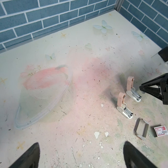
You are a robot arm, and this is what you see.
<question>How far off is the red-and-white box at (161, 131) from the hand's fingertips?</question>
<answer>I'd put it at 39.7 centimeters.</answer>
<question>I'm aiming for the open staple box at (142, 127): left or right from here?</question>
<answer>That's right.</answer>
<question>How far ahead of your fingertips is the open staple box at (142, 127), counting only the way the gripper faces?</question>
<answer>It's 19.3 centimeters.</answer>
